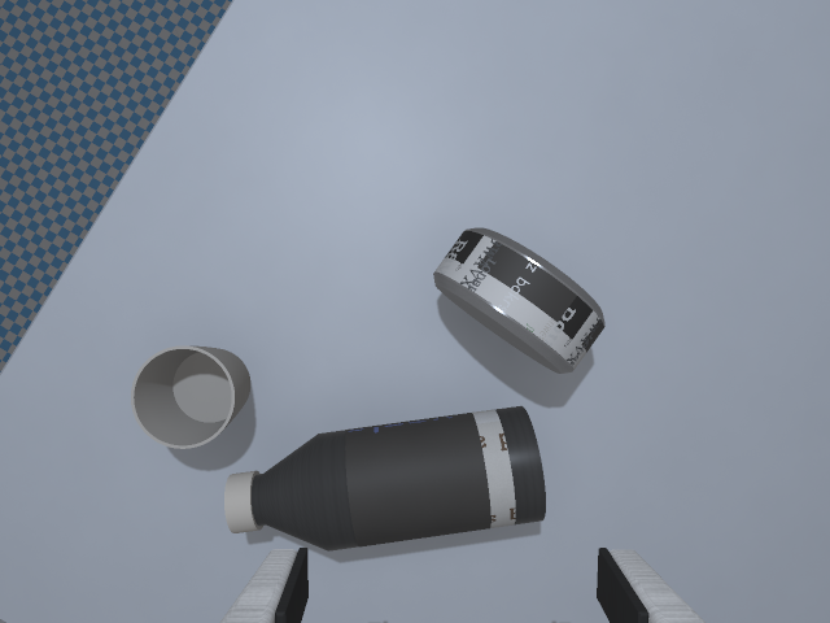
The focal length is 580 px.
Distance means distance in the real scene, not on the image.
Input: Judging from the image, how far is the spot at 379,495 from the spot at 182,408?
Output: 5.0in
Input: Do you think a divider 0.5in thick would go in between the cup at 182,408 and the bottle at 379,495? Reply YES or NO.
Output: YES
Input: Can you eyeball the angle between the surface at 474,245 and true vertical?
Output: 33 degrees
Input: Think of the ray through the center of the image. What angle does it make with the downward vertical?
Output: 2 degrees
